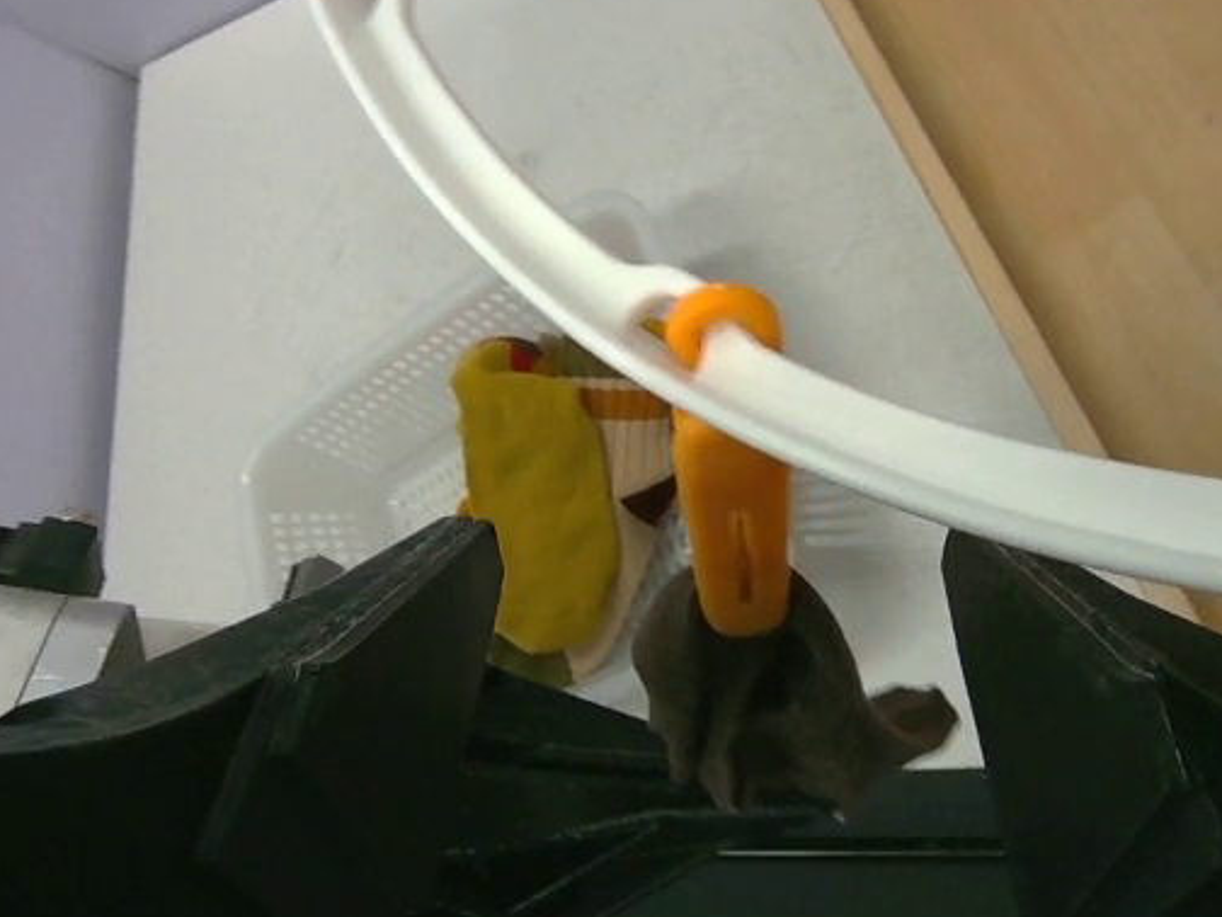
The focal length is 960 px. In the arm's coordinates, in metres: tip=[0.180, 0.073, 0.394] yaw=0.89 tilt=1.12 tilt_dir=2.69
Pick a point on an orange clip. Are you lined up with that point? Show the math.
Orange clip: at (745, 544)
Spot straight below the gripper: (712, 528)
Error right in the image ≈ 0.004 m
Error up in the image ≈ -0.002 m
Image right, in the arm's axes = (cos(yaw), sin(yaw)) = (cos(0.89), sin(0.89)) = (0.629, 0.777)
Image up, in the arm's axes = (-sin(yaw), cos(yaw)) = (-0.777, 0.629)
Move = error right * image right + error up * image up = 0.004 * (0.629, 0.777) + (-0.002) * (-0.777, 0.629) = (0.004, 0.002) m
Goal = tip + move = (0.180, 0.073) + (0.004, 0.002) = (0.184, 0.075) m
Length of the move = sqrt(0.004^2 + 0.002^2) = 0.004 m
Lined up (within 0.02 m)? 0.004 < 0.02, so yes
